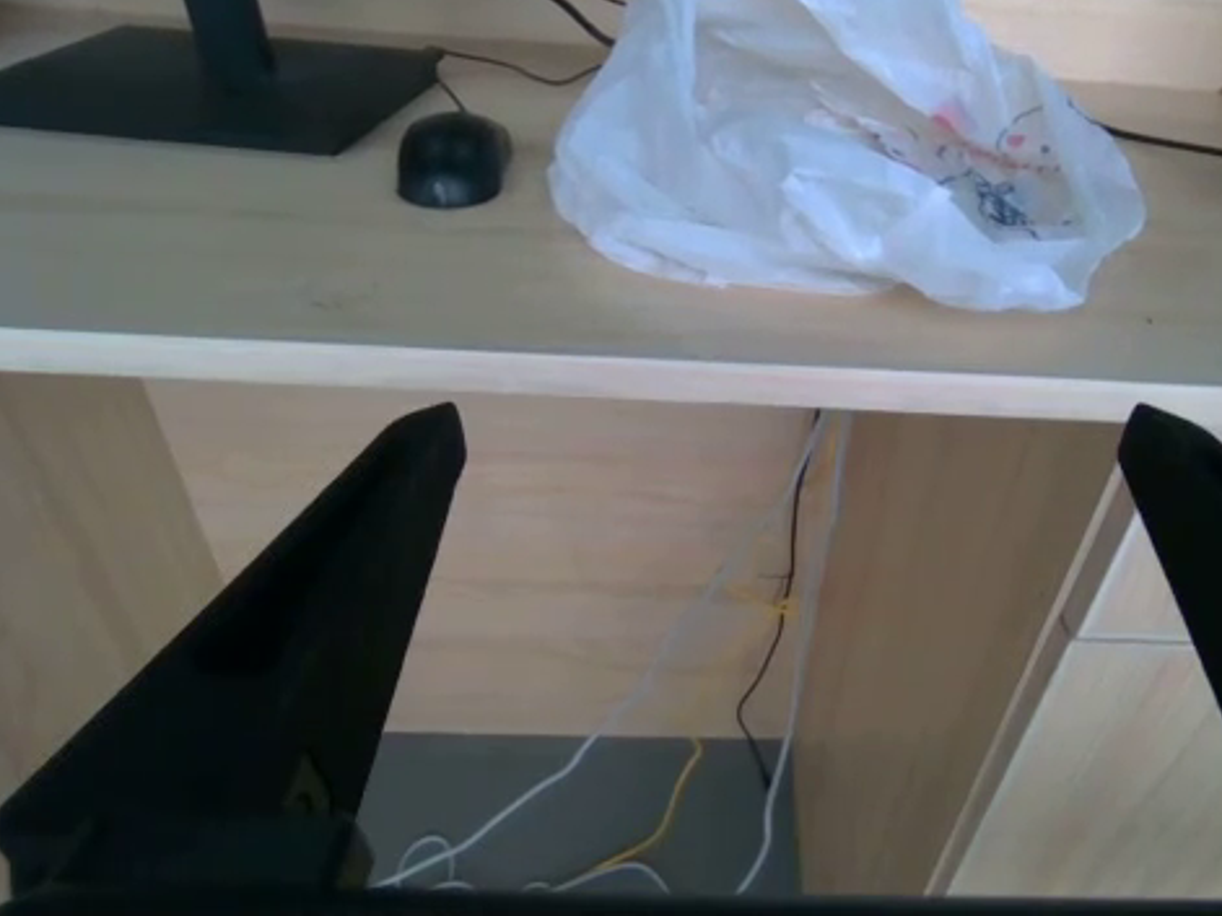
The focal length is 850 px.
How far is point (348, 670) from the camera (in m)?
0.09
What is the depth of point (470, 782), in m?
1.15
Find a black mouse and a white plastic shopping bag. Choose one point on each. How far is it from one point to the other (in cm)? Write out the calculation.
Black mouse: at (450, 159), depth ≈ 41.4 cm
White plastic shopping bag: at (813, 138), depth ≈ 30.4 cm
Gap in the image plane ≈ 17.0 cm
Depth gap = 41.4 − 30.4 = 11.0 cm
Straight-line distance = √(gap in the image plane² + depth gap²) = √(17.0² + 11.0²) = 20.2 cm
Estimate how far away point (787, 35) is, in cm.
52.1
